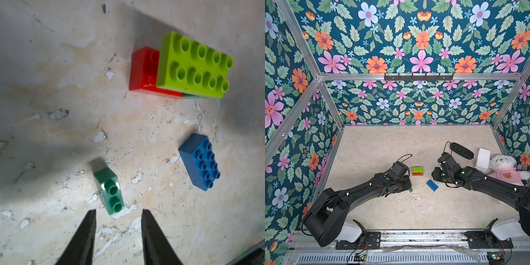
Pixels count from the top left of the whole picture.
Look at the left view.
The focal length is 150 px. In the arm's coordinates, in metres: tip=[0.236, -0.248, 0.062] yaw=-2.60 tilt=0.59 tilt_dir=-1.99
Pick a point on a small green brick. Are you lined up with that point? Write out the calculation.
Small green brick: pixel (110, 190)
Spot straight below the gripper: (104, 194)
Error right in the image ≈ 0.004 m
Error up in the image ≈ 0.003 m
Image right, in the arm's axes = (cos(yaw), sin(yaw)) = (cos(-2.60), sin(-2.60)) = (-0.857, -0.516)
Image up, in the arm's axes = (-sin(yaw), cos(yaw)) = (0.516, -0.857)
Move = error right × image right + error up × image up = 0.004 × (-0.857, -0.516) + 0.003 × (0.516, -0.857) = (-0.002, -0.005) m
New position = tip + move = (0.236, -0.248) + (-0.002, -0.005) = (0.234, -0.253) m
Length of the move = √((-0.002)² + (-0.005)²) = 0.005 m
Lined up (within 0.02 m)? 0.005 < 0.02, so yes
